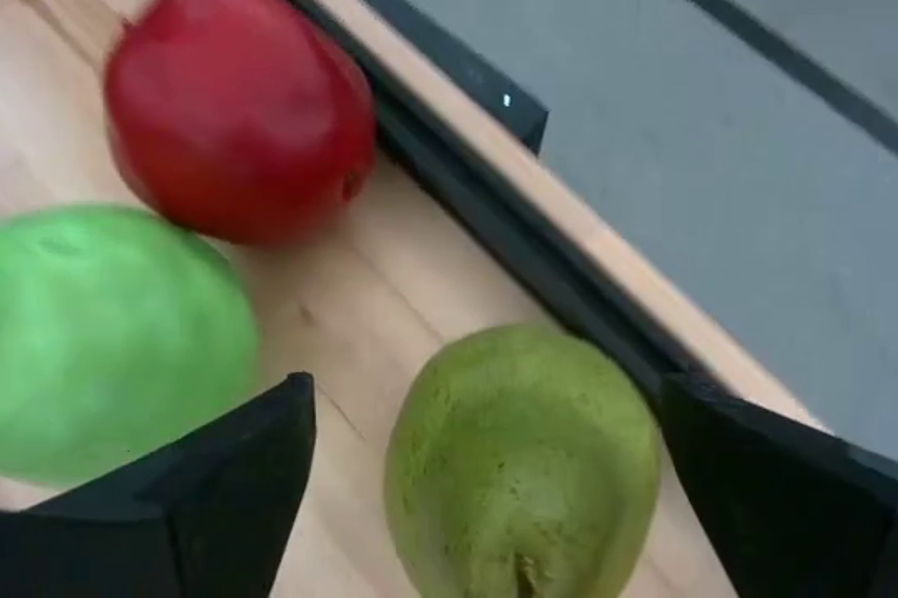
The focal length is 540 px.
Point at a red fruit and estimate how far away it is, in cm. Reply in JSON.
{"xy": [240, 107], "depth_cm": 14.1}
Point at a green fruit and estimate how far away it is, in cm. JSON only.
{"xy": [88, 329], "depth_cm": 12.3}
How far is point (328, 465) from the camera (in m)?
0.182
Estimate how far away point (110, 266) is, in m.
0.130
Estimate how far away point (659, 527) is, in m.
0.173
